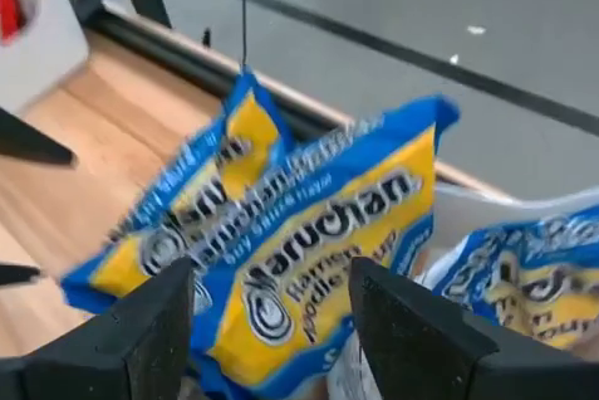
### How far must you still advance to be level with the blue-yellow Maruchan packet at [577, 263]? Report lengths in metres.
0.05 metres

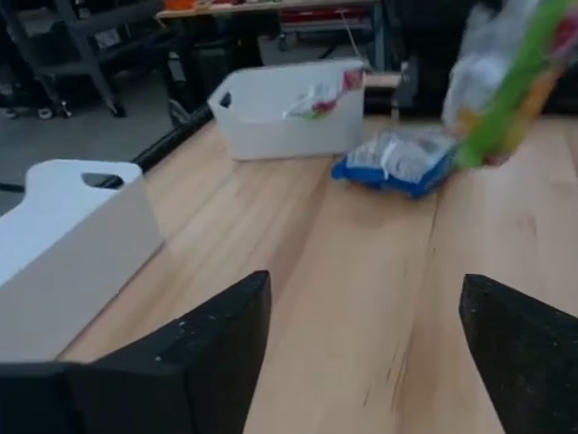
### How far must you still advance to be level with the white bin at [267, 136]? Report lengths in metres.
0.42 metres

